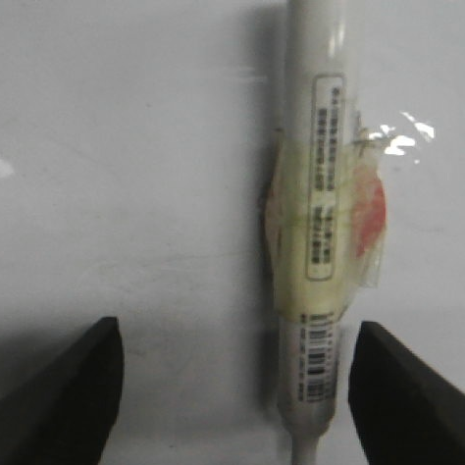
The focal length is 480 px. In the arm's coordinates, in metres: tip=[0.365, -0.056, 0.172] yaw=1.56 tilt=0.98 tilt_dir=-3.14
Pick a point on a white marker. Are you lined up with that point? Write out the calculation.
White marker: pixel (318, 195)
Where the gripper would land if lowered vertically: (236, 385)
Error right in the image ≈ 0.016 m
Error up in the image ≈ 0.021 m
Image right, in the arm's axes = (cos(yaw), sin(yaw)) = (cos(1.56), sin(1.56)) = (0.011, 1.000)
Image up, in the arm's axes = (-sin(yaw), cos(yaw)) = (-1.000, 0.011)
Move = error right × image right + error up × image up = 0.016 × (0.011, 1.000) + 0.021 × (-1.000, 0.011) = (-0.021, 0.016) m
Target = tip + move = (0.365, -0.056) + (-0.021, 0.016) = (0.344, -0.040) m
Length of the move = √((-0.021)² + 0.016²) = 0.026 m
Lined up (within 0.02 m)? 0.026 ≥ 0.02, so no
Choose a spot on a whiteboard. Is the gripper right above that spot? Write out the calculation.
Whiteboard: pixel (73, 147)
Where the gripper would land if lowered vertically: (236, 385)
Error right in the image ≈ -0.042 m
Error up in the image ≈ 0.044 m
Image right, in the arm's axes = (cos(yaw), sin(yaw)) = (cos(1.56), sin(1.56)) = (0.011, 1.000)
Image up, in the arm's axes = (-sin(yaw), cos(yaw)) = (-1.000, 0.011)
Move = error right × image right + error up × image up = -0.042 × (0.011, 1.000) + 0.044 × (-1.000, 0.011) = (-0.044, -0.042) m
Target = tip + move = (0.365, -0.056) + (-0.044, -0.042) = (0.321, -0.098) m
Length of the move = √((-0.044)² + (-0.042)²) = 0.061 m
Lined up (within 0.02 m)? 0.061 ≥ 0.02, so no
